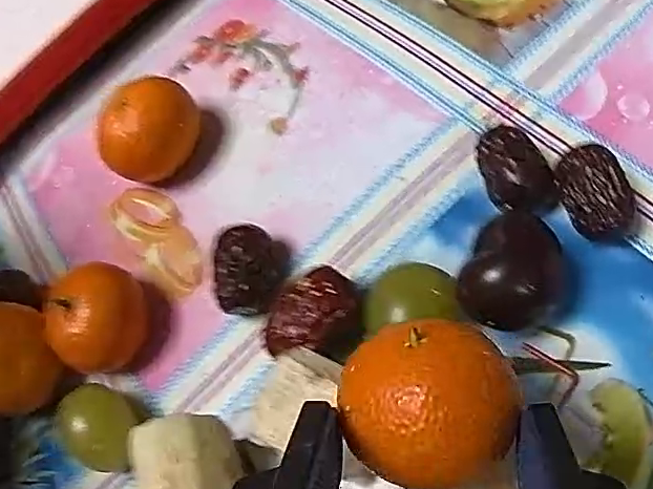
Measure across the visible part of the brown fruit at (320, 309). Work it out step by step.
True size: about 2.4 cm
Opposite edges: (269, 311), (360, 309)
Apparent size = sqrt((360 - 269)^2 + (311 - 309)^2) = 91 px
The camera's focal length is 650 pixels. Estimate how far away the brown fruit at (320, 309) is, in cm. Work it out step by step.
Distance from the camera = focal length * true size / apparent size = 650 * 2.4 / 91 = 17.1 cm
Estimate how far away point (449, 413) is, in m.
0.113
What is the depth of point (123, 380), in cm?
18.2
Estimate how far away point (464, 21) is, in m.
0.218
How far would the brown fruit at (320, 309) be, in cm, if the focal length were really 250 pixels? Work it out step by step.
Distance from the camera = focal length * true size / apparent size = 250 * 2.4 / 91 = 6.6 cm
